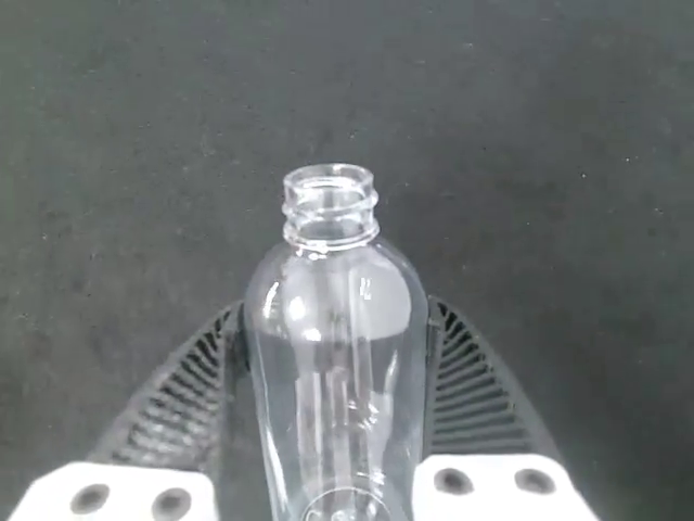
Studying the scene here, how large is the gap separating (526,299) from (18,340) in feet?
0.715

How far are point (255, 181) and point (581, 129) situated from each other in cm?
14.7

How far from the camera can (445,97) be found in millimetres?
228

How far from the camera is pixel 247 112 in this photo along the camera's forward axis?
0.235m

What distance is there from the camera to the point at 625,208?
0.207m

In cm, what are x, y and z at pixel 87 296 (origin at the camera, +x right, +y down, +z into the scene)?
(-11.2, 1.9, 21.8)

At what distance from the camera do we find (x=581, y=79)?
224 mm

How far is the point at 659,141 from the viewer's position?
0.213 metres

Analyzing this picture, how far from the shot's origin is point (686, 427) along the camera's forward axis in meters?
0.185

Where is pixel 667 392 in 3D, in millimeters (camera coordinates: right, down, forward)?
(125, 53, 189)

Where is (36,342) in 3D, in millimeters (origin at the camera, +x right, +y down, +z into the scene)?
(-133, 38, 215)

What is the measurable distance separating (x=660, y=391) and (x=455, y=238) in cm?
9.7

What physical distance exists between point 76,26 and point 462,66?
0.660 feet

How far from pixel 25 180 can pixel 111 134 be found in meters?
0.046

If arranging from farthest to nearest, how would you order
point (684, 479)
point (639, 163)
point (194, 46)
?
point (194, 46), point (639, 163), point (684, 479)

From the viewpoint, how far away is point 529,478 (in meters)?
0.079

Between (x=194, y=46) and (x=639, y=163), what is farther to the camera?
(x=194, y=46)

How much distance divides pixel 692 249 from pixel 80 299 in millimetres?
259

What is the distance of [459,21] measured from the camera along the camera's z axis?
23.8 cm

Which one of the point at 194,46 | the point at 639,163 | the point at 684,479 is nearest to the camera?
the point at 684,479

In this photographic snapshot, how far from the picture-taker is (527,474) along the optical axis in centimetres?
7.9
